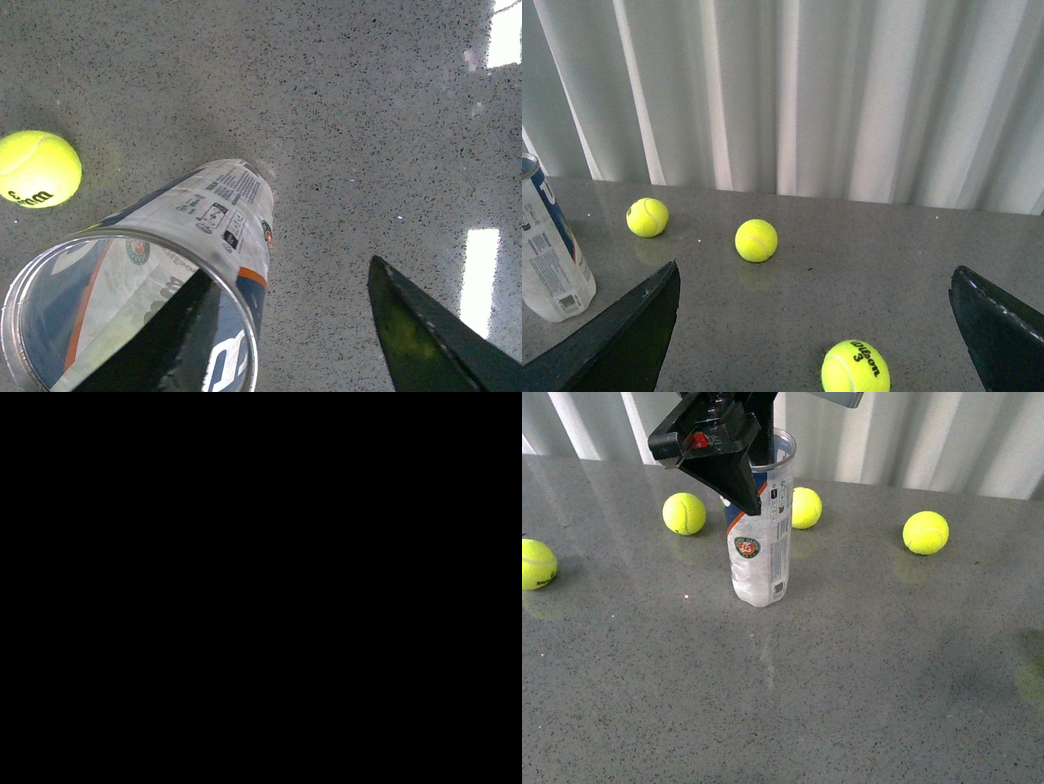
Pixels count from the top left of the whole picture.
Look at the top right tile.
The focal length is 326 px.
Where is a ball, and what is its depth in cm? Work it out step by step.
Location: (854, 368)
Endpoints: (821, 365), (887, 365)
Span in the image = 887 - 821 = 66 px
Actual span ~ 6.4 cm
Distance from the camera = focal length * actual span / span in the image = 326 * 6.4 / 66 = 31.6 cm
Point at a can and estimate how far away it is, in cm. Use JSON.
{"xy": [551, 253], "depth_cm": 36.6}
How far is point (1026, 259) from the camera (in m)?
0.55
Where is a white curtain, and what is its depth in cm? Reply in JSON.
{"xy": [790, 89], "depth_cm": 59.6}
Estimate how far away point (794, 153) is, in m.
0.67
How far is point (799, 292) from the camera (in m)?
0.47
